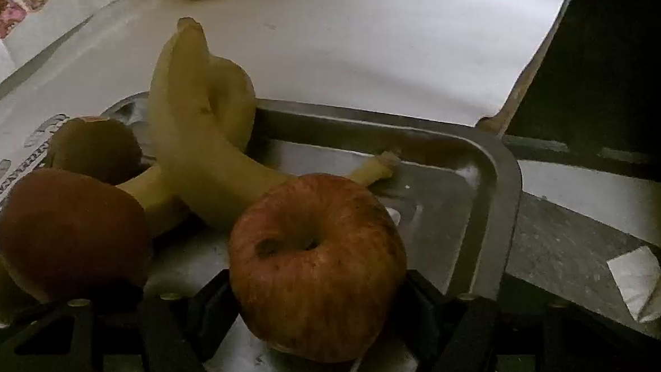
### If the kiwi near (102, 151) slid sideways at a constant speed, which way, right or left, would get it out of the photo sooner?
Left.

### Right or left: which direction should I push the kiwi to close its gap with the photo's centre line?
Right.

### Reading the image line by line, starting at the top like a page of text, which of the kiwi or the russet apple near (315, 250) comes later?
The russet apple.

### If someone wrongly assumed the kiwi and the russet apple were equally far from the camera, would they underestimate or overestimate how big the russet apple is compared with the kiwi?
Overestimate.

